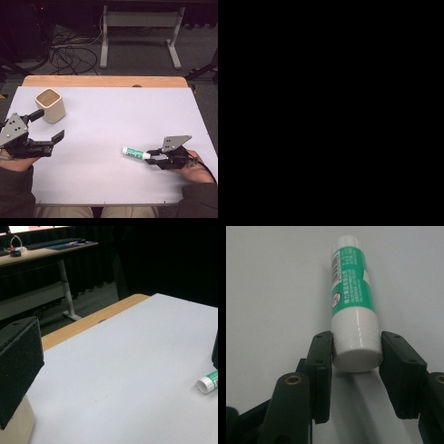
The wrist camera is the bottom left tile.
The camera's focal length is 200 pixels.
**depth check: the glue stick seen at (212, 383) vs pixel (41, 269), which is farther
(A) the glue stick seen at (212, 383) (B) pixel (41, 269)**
(B) pixel (41, 269)

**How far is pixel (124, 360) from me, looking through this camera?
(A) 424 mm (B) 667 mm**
(A) 424 mm

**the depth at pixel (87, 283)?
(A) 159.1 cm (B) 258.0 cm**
(B) 258.0 cm

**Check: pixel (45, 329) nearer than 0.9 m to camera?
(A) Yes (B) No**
(B) No

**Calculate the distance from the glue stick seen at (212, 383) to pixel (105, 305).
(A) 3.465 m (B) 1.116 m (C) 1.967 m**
(C) 1.967 m

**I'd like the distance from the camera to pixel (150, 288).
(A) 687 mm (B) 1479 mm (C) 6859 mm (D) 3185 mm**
(B) 1479 mm

